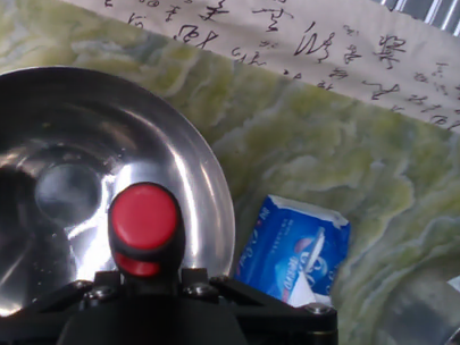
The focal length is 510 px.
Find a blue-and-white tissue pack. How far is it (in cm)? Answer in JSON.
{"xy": [297, 249], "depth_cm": 54.2}
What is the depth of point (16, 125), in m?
0.435
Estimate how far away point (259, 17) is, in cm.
49.7
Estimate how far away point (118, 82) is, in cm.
39.1
